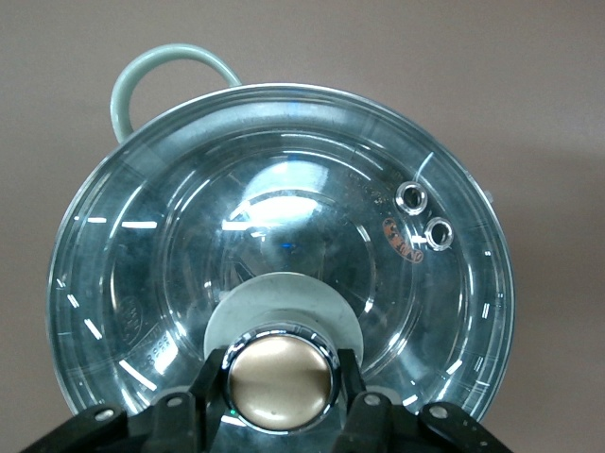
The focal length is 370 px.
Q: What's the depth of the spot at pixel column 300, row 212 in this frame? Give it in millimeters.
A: Approx. 230 mm.
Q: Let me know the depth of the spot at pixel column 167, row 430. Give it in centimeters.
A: Approx. 9.6 cm.
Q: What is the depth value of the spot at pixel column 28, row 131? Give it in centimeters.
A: Approx. 30.3 cm.
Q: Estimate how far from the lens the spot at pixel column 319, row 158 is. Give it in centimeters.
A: Approx. 21.7 cm.
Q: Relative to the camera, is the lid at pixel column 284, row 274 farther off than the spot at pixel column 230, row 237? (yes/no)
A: No.
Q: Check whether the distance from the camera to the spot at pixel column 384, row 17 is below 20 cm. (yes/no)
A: No.
